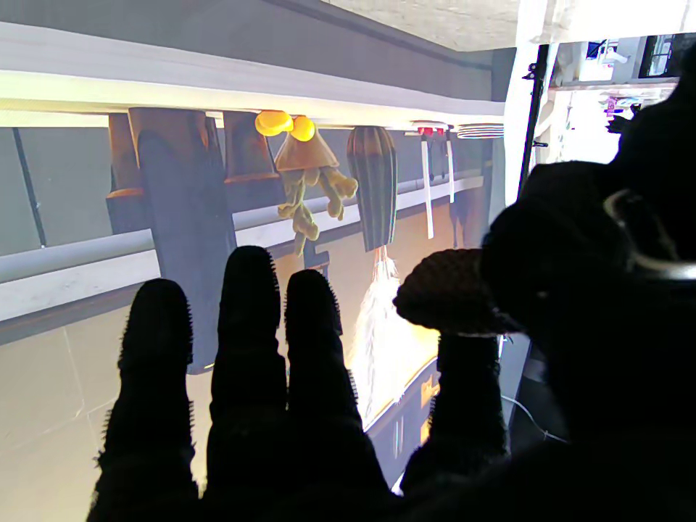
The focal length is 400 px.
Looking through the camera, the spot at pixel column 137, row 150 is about 32.4 centimeters away.
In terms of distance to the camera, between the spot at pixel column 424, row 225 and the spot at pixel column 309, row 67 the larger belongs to the spot at pixel column 424, row 225.
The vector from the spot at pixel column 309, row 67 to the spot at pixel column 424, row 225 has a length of 38.7 centimeters.
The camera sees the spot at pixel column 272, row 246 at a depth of 46.1 centimeters.
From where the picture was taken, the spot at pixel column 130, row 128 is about 31.9 centimeters away.
